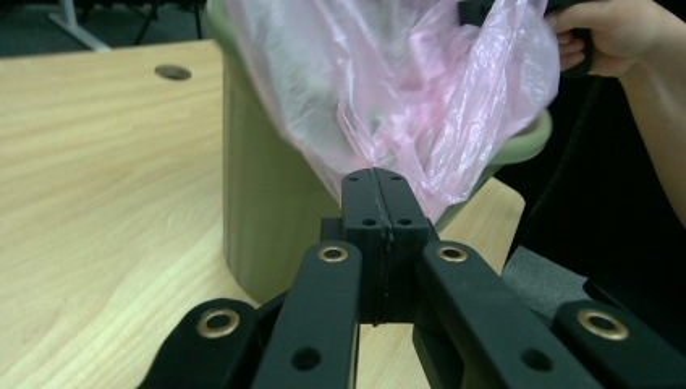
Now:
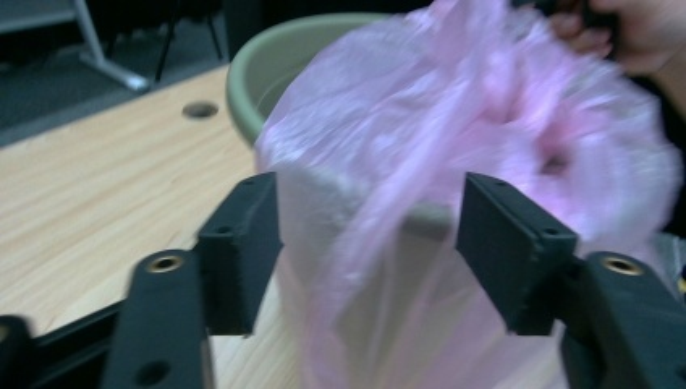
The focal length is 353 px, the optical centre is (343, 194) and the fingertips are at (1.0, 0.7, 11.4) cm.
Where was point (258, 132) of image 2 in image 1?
[235, 39]
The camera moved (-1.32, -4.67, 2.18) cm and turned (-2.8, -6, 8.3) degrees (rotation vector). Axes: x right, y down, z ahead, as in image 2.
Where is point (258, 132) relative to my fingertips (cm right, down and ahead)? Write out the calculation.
Same point in image 1: (235, 39)
Lens distortion: small
Corrected for the turn = (235, 39) rotated by (2.8, 6, -8.3) degrees = (250, 38)
Shift in y = 38 - 132 = -94 px
Pixels from centre = 38 - 194 = -156 px
Depth = (focal length * move down - pixels from centre * move ahead) / shift = (353 * (-4.67) - (-156) * 2.18) / (-94) = (-1648.51 - (-340.08)) / (-94) = -1308.43 / (-94) = 13.9 cm
Right of the camera = (x - centre x) * depth / focal length = (258 - 343) * 13.9 / 353 = -3.3 cm
Down from the camera = (y - centre y) * depth / focal length = (132 - 194) * 13.9 / 353 = -2.4 cm
From the fingertips = (right, down, depth) - fingertips = (-3.3, -2.4, 13.9) - (1.0, 0.7, 11.4) = (-4.3, -3.1, 2.5) cm
Between the fingers? no
